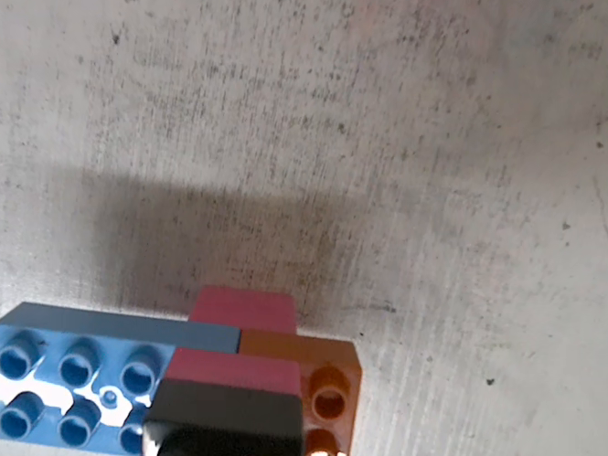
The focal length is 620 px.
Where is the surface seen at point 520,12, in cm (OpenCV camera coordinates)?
(6.2, -5.8, 20.5)

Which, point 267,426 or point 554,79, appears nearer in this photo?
point 267,426

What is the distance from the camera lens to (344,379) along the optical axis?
166mm

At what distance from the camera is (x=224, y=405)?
0.133 meters

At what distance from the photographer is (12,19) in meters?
0.192

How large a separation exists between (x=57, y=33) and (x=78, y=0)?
0.011 m

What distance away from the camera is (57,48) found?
194mm

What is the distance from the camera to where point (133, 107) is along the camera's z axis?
0.199 metres

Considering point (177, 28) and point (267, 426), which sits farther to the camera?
point (177, 28)

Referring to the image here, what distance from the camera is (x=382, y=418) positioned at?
21.9cm

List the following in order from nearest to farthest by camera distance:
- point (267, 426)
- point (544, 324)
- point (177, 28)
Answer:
point (267, 426)
point (177, 28)
point (544, 324)

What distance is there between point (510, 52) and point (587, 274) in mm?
71

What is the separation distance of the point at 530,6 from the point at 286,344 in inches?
4.72

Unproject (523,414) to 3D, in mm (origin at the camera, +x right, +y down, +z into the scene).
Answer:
(75, 62, 223)

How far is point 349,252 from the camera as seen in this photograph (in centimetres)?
21.0

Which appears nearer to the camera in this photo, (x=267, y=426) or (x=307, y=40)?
(x=267, y=426)

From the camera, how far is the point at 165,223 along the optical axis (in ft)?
0.670

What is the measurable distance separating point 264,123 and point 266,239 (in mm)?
35

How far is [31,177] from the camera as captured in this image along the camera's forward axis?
0.650ft

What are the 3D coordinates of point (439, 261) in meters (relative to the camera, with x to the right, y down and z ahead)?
(0.043, 0.012, 0.213)

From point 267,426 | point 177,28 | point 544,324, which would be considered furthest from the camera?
point 544,324

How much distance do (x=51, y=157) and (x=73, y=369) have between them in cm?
7.5

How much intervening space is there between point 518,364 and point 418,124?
0.084 metres
